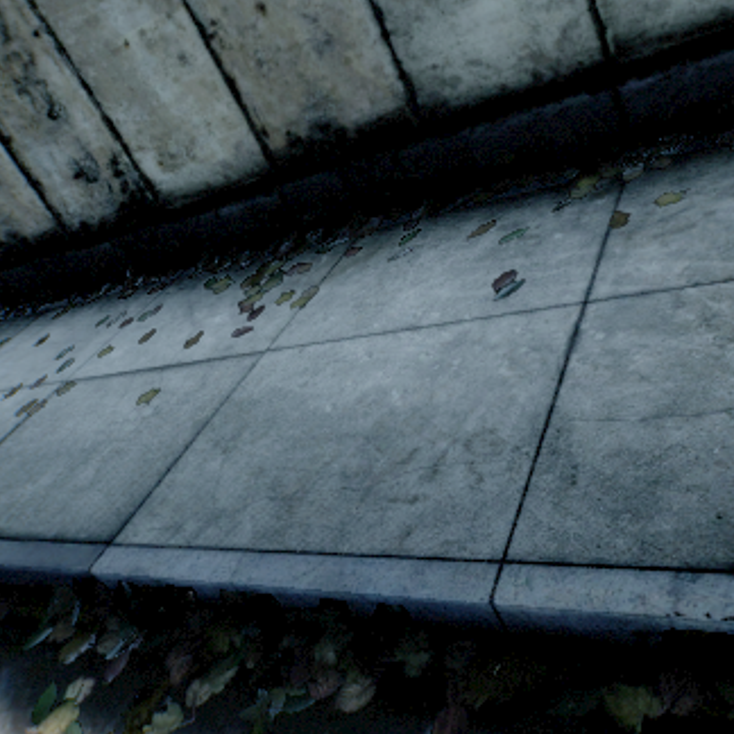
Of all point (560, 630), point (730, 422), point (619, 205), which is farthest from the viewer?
point (619, 205)

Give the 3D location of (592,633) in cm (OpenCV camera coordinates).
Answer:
(61, 70, 195)

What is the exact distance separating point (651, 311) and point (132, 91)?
13.5ft

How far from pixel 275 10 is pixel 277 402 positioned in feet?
8.23

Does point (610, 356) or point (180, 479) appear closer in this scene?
point (610, 356)

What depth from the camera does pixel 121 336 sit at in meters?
5.44

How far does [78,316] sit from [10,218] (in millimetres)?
1219

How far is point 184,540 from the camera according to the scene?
2959 mm

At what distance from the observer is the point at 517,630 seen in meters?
2.09

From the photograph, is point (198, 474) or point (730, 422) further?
point (198, 474)

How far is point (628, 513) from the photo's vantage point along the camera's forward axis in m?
2.06

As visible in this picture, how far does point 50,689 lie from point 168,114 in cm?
385

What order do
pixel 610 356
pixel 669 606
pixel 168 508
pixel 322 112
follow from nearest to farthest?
pixel 669 606, pixel 610 356, pixel 168 508, pixel 322 112

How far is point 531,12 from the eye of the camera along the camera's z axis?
3780 millimetres

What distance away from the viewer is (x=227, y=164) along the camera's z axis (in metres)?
5.30

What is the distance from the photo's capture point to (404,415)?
296 centimetres

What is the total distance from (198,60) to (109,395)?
7.53ft

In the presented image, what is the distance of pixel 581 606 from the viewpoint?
6.24 feet

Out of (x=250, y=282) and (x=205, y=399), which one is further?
(x=250, y=282)

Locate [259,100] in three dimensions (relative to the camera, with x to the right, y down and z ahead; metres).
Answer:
(-0.72, -1.81, 4.84)

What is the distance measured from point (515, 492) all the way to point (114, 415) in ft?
9.04

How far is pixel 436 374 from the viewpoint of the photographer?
10.2 ft

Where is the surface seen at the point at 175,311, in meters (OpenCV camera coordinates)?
(-1.39, -0.42, 5.36)
